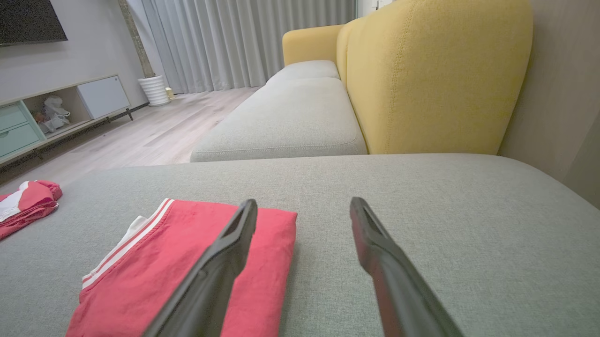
How far do you reckon pixel (213,44) is from pixel (509,140), in cm? Use a full sentence. The 3D distance between pixel (213,44) and pixel (509,140) comes to 404 cm.
Taking 100 cm as the threshold, is pixel (238,144) beyond it from the camera? True or false? False.
Is pixel (509,140) or pixel (213,44) the nearer one? Use a full sentence. In the depth comparison of pixel (509,140) and pixel (213,44), the closer one is pixel (509,140).
What's the camera depth reading for pixel (546,324), in cm? Use a full sentence. Pixel (546,324) lies at roughly 19 cm from the camera.
I wonder if pixel (61,50) is further away from the camera than pixel (185,99). True or false? False.
Camera distance of pixel (257,82), in cm? Use a full sentence. From the lens, pixel (257,82) is about 373 cm away.
Measure pixel (238,144) to pixel (546,324), straight line. I need it in cm. Use a full sentence. The estimated distance from pixel (546,324) to pixel (238,144) is 71 cm.
